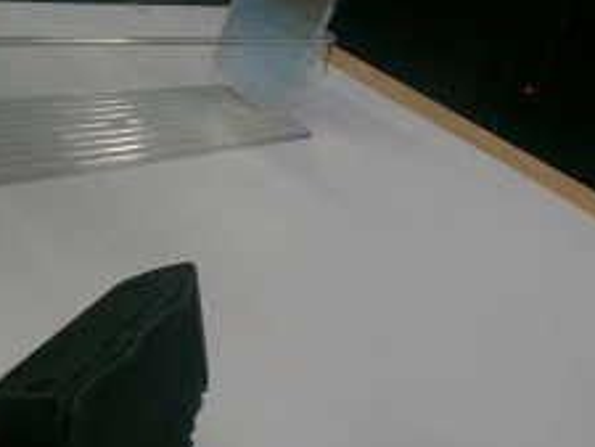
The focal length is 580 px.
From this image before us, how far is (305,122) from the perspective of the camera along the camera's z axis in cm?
44.8

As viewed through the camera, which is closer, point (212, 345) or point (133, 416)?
point (133, 416)

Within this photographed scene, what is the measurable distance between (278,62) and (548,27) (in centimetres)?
161.3

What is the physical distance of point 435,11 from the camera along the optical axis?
151.7 cm

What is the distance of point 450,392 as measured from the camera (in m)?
0.24

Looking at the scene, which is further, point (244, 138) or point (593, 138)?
point (593, 138)

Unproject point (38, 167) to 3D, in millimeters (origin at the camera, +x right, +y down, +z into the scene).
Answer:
(-133, -28, 330)

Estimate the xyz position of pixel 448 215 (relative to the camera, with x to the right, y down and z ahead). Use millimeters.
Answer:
(99, -5, 369)

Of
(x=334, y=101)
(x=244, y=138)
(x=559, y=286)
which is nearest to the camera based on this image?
(x=559, y=286)

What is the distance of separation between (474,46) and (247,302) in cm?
141.1

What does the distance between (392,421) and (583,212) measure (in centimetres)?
27.3

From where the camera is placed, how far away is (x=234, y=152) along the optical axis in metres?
0.39

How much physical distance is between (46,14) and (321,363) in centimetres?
29.6

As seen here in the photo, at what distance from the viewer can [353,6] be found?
5.419 feet

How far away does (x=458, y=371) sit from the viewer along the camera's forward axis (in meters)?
0.25

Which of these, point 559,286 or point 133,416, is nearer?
point 133,416

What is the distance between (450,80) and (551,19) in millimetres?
457

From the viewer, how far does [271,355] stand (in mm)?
243

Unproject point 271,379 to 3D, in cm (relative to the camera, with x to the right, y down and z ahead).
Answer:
(-1.0, 6.3, 23.3)

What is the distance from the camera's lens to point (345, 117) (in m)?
0.47

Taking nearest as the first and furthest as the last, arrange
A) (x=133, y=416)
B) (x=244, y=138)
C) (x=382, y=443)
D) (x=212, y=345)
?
(x=133, y=416), (x=382, y=443), (x=212, y=345), (x=244, y=138)

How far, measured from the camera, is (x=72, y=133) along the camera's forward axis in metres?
0.37

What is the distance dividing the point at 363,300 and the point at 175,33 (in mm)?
266
